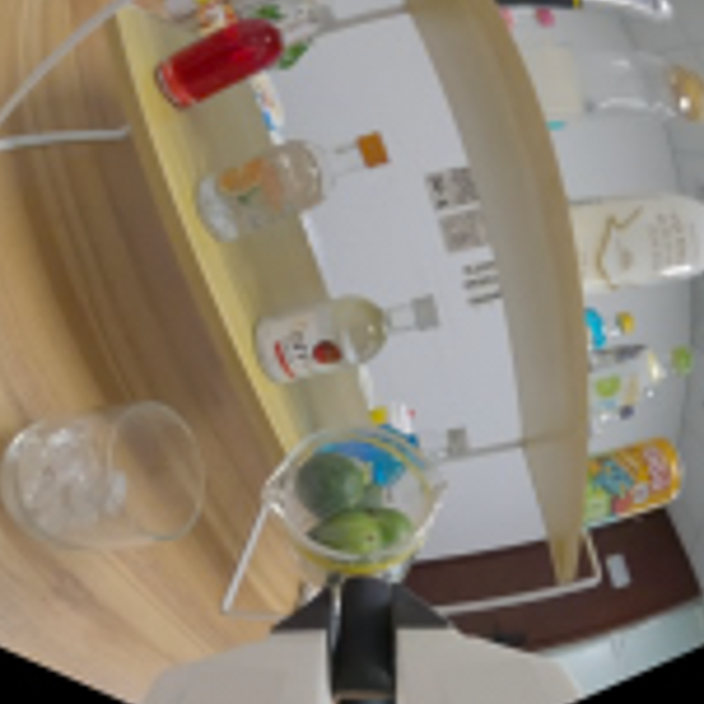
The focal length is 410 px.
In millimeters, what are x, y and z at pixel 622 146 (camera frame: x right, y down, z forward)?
(1377, -1109, 1533)

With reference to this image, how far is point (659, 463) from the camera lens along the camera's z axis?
0.730 ft

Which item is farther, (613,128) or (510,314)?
(613,128)

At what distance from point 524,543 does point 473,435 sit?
1.165 meters

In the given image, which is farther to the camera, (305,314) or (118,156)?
(118,156)

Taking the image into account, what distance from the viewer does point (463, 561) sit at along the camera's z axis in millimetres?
2716

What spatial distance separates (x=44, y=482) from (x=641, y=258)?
1.003ft

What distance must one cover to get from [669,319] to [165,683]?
263.4 centimetres

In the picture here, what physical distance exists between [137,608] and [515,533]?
3.021m

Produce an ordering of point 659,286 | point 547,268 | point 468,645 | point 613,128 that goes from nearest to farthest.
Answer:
point 468,645 → point 547,268 → point 613,128 → point 659,286

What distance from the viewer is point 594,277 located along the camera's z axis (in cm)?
17.5

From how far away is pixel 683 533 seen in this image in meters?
2.073

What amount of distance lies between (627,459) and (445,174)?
1819 mm

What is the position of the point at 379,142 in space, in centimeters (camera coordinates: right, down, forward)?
(1.3, -10.3, 18.0)

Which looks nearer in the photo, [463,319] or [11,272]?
[11,272]

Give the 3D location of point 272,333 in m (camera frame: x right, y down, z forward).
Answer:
(-0.043, -0.011, 0.217)

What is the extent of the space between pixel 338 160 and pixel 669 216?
17.6 cm

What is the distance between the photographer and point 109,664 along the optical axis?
7.30 inches

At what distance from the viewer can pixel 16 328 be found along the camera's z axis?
0.209 metres

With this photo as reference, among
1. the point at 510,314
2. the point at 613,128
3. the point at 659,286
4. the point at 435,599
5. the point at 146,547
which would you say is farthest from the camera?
the point at 435,599

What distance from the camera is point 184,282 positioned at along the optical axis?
0.426 meters

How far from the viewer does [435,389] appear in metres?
2.251

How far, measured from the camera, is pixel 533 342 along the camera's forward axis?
0.261 metres
